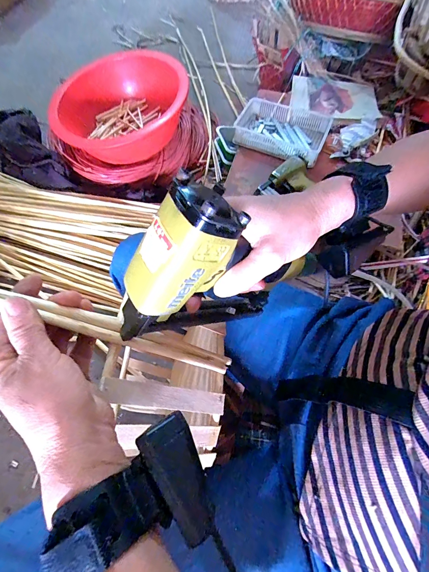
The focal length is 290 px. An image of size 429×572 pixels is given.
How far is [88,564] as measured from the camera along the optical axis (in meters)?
0.136

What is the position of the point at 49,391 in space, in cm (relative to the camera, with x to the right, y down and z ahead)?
(-10.3, 6.6, 18.0)

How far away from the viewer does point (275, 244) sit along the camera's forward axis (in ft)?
0.687

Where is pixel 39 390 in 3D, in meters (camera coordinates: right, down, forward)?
(-0.109, 0.065, 0.179)

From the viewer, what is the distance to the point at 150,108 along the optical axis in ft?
3.617

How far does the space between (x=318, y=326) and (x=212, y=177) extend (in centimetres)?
85.7

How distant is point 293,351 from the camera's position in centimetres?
38.7

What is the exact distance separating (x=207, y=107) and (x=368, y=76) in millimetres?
628

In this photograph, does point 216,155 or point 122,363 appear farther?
point 216,155

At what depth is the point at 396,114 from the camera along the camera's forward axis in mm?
934

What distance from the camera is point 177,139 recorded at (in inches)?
38.97

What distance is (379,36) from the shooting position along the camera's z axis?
0.935m

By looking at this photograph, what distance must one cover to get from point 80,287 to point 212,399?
680 mm

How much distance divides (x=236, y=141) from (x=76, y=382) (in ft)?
2.627

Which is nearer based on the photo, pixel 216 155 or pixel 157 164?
pixel 157 164

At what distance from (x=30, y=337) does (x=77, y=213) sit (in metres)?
0.764

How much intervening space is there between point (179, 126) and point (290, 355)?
0.915 meters

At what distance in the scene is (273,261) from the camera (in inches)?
8.42

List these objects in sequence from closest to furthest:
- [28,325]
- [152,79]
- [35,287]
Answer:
[28,325], [35,287], [152,79]

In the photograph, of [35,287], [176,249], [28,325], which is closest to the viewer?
[176,249]

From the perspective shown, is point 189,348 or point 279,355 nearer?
point 189,348

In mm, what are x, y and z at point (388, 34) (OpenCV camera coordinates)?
(559, -808, 928)

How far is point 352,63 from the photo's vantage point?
957mm
